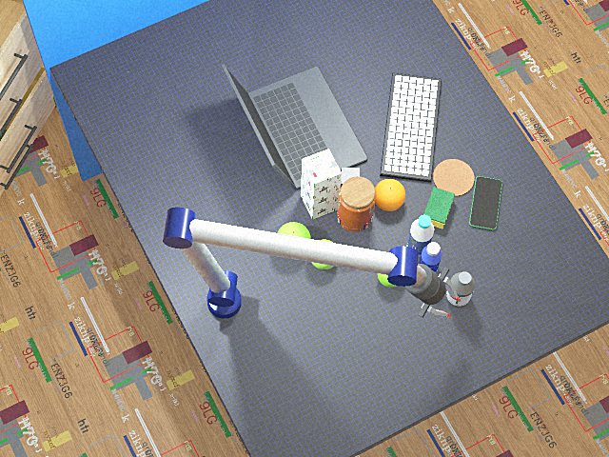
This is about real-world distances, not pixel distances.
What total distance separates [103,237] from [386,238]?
1.076 metres

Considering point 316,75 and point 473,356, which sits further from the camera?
point 316,75

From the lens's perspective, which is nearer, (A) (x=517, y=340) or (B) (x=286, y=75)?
(A) (x=517, y=340)

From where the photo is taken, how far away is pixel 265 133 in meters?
2.996

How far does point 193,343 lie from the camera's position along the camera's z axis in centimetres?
286.2

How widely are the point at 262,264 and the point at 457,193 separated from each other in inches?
20.63

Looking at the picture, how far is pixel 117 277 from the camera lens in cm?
363.1

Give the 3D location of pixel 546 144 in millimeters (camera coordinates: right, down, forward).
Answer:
(771, -268, 3848)

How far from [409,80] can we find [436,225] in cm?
41.7

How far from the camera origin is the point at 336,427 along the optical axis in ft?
9.137

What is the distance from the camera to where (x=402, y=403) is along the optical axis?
2811mm

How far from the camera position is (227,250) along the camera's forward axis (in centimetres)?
296.3

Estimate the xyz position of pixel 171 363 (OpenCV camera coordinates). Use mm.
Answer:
(-387, 392, 3523)

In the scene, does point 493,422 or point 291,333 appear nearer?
point 291,333

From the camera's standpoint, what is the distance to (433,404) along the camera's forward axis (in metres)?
2.812

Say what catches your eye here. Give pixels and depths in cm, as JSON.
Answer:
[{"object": "bottle", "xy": [421, 233], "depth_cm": 285.8}, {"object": "coaster", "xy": [454, 176], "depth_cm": 305.5}]

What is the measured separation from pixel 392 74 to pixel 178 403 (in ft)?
3.689

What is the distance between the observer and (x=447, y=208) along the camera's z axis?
117.27 inches
